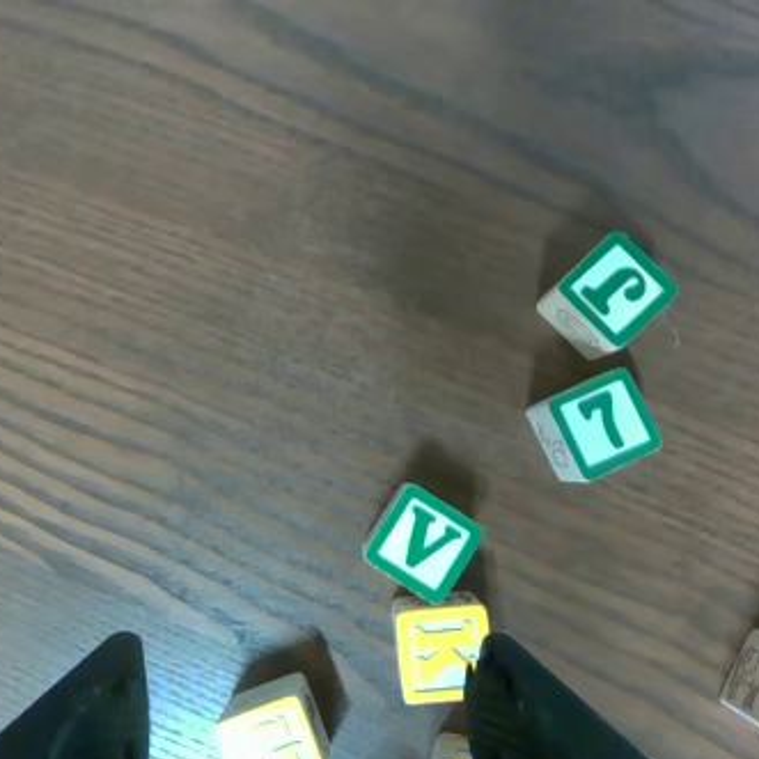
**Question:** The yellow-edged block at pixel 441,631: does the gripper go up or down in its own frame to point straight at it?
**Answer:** Down

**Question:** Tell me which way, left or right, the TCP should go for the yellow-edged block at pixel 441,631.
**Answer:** Right

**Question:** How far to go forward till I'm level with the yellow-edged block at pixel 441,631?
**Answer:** 5 in

